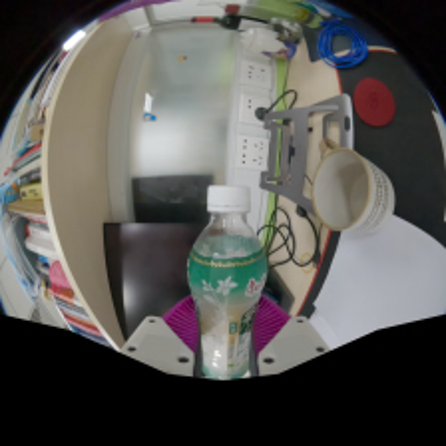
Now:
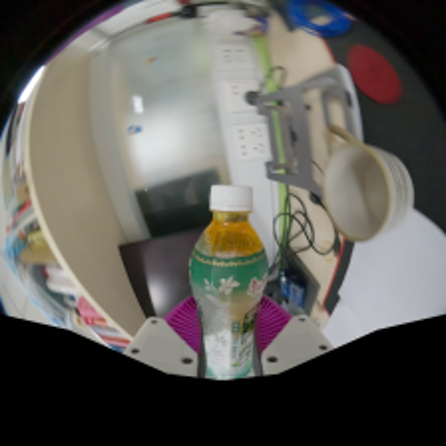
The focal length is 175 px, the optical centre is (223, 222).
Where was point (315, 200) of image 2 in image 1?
[302, 213]
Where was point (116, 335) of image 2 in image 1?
[81, 317]
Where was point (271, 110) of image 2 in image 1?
[276, 127]
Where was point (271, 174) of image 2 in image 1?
[265, 184]
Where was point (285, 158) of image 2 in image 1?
[280, 172]
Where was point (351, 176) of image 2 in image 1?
[338, 183]
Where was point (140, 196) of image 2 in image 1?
[135, 183]
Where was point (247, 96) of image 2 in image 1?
[258, 111]
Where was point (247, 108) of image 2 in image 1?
[256, 122]
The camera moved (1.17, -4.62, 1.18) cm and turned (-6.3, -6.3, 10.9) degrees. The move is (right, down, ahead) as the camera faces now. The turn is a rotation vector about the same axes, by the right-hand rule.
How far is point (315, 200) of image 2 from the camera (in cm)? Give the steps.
Match in image 1: (302, 213)
Lens distortion: too large to triangulate
Depth ≈ 30.1 cm
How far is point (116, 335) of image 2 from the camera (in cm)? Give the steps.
Match in image 1: (81, 317)
Lens distortion: too large to triangulate
Depth ≈ 40.5 cm
